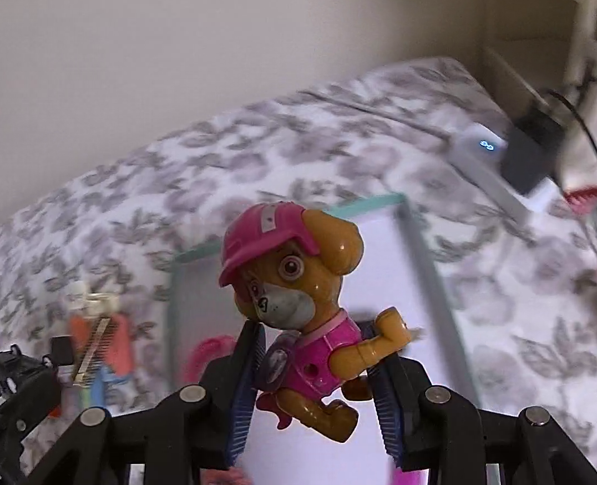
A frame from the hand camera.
[INFO] depth reading for pixel [474, 400]: 198 mm
[INFO] distance to pixel [428, 104] minus distance to pixel [469, 309]: 138 mm
[INFO] farther from lens, pixel [309, 106] or pixel [441, 292]: pixel [309, 106]
